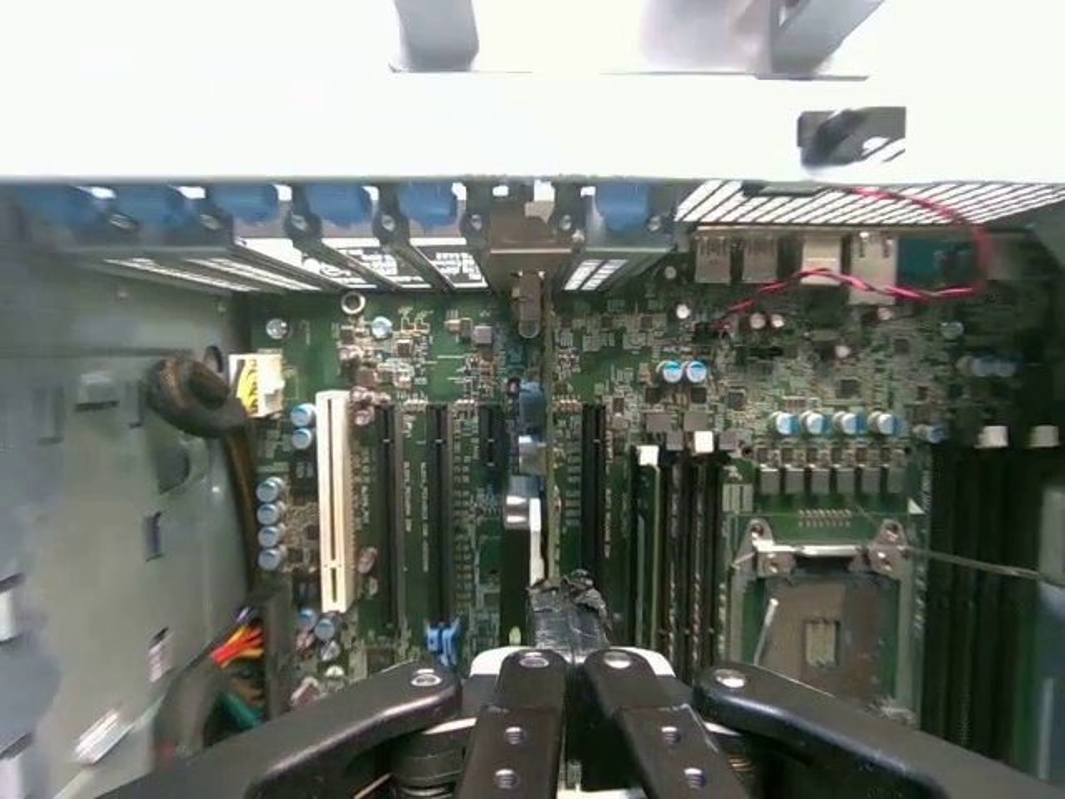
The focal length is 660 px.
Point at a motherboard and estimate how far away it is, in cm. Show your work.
Position in the image: (696, 456)
Edges: (259, 455), (929, 490)
Size in the image = sqrt((929 - 259)^2 + (490 - 455)^2) = 671 px
Physical size: about 27.3 cm
Distance = focal length * physical size / size in the image = 660 * 27.3 / 671 = 26.9 cm
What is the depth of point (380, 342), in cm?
26.0
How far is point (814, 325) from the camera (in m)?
0.261
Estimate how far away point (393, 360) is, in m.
0.261
